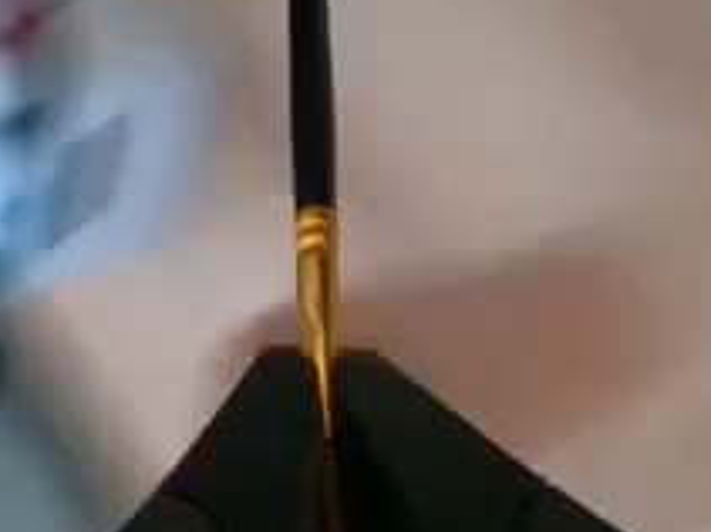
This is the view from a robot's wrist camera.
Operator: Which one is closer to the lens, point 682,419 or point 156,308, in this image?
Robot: point 682,419
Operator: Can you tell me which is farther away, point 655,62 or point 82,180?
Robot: point 82,180
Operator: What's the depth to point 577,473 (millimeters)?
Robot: approx. 393 millimetres
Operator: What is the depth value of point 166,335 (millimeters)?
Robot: approx. 542 millimetres
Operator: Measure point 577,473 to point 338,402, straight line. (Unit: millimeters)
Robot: approx. 315 millimetres
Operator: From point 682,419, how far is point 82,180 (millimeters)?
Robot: approx. 258 millimetres
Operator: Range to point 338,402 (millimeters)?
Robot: approx. 93 millimetres
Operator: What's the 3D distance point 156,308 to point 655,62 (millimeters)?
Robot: approx. 290 millimetres
